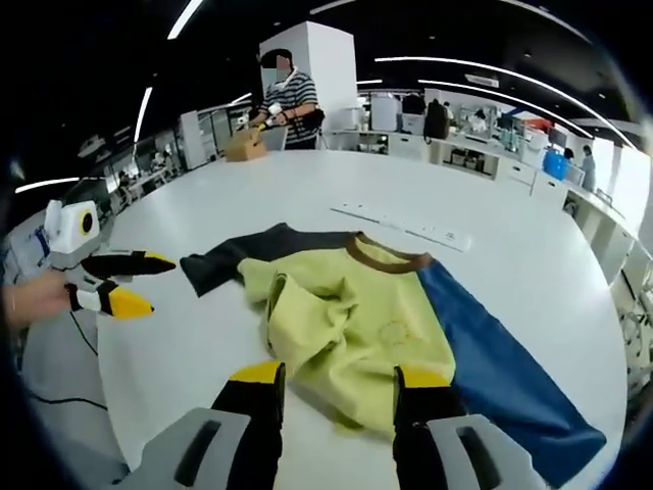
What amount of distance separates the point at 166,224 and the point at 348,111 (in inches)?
97.83

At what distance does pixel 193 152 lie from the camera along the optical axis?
4.071 meters

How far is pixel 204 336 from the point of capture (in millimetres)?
227

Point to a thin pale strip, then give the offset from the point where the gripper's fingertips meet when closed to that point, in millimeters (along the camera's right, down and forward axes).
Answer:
[403, 225], offset (117, -131, 262)

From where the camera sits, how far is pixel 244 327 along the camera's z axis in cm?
23.9

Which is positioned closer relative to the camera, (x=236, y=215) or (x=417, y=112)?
(x=236, y=215)

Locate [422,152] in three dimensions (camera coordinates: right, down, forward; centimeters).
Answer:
(88.1, -113.4, 183.8)

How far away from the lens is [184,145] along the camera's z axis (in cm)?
386.5

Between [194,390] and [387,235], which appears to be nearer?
[194,390]

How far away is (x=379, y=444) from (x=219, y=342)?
0.669ft

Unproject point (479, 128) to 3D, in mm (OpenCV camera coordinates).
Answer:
(3481, -3328, 3587)

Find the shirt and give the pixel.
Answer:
(352,322)

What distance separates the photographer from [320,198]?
512 mm

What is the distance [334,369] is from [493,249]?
0.348 m

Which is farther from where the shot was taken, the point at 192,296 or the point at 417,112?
the point at 417,112

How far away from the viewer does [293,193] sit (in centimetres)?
55.7

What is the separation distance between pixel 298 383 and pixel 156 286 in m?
0.341

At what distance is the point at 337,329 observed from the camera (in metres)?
0.178

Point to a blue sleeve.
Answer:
[500, 373]

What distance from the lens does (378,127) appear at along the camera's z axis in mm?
2019
